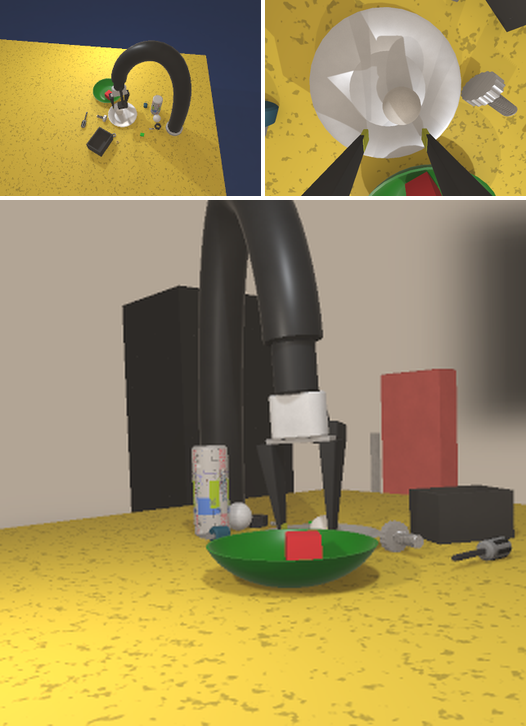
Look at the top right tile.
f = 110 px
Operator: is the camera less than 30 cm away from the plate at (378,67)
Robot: Yes
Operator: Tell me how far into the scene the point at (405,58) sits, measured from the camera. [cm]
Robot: 12.6 cm
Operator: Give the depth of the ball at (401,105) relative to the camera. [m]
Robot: 0.096 m
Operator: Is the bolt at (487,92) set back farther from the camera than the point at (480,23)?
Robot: No
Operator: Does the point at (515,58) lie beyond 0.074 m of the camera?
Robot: Yes
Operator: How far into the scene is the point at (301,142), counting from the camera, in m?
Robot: 0.145 m
